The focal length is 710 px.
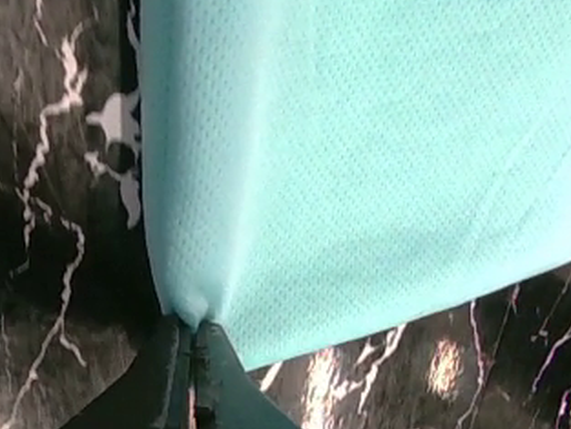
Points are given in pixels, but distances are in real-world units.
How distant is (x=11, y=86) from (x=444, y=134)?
0.096 metres

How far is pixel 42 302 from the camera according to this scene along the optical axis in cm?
13.0

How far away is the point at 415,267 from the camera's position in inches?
6.92

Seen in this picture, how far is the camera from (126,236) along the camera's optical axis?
136 mm

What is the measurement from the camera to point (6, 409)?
0.135 m

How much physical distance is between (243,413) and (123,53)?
0.065 metres

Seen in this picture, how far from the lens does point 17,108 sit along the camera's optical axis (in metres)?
0.112

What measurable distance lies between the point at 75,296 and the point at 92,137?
0.105 feet

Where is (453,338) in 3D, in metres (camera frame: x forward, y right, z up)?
(0.231, 0.053, -0.040)

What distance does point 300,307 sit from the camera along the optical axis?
160 millimetres

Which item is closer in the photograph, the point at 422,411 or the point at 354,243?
the point at 354,243

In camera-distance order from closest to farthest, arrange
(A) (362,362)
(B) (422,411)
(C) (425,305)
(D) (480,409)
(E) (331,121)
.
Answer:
(E) (331,121) → (C) (425,305) → (A) (362,362) → (B) (422,411) → (D) (480,409)

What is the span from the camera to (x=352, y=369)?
20.4 cm

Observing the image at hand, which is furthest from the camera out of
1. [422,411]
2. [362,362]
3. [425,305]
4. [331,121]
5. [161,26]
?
[422,411]

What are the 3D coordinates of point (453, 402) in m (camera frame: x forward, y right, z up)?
(0.251, 0.057, -0.065)

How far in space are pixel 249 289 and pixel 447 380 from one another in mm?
116

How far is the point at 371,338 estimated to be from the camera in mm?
203

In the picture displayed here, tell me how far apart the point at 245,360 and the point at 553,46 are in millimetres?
102

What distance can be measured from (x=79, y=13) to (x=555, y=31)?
0.113 metres

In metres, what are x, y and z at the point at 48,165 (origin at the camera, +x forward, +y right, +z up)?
(0.120, -0.041, 0.009)

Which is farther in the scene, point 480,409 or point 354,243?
point 480,409

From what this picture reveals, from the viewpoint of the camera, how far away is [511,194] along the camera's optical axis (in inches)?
7.37

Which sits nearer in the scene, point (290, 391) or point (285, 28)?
point (285, 28)
